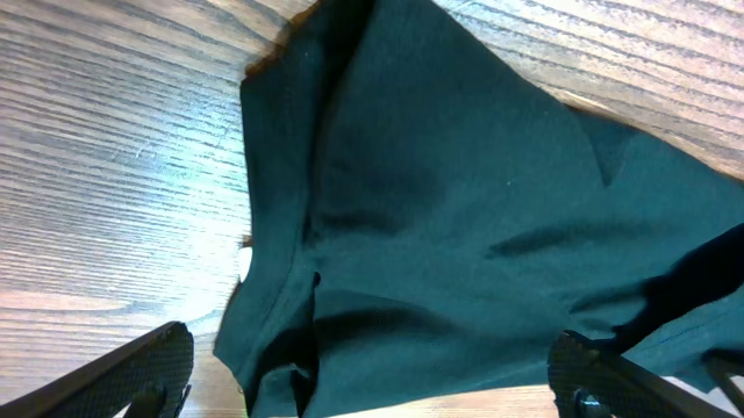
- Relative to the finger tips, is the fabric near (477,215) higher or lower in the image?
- Higher.
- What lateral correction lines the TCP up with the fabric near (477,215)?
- Right: 4.6 centimetres.
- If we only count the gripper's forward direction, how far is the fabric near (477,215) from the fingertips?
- ~7.5 centimetres.
